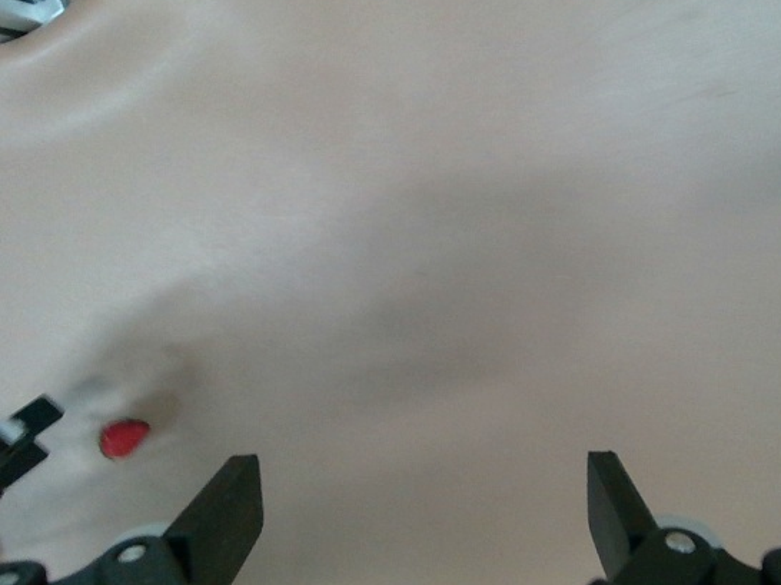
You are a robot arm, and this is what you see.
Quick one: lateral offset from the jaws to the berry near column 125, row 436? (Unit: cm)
27.9 cm left.

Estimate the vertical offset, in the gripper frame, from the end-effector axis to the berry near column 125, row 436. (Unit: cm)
13.2 cm down.

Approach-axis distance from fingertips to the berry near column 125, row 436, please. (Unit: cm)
30.3 cm.

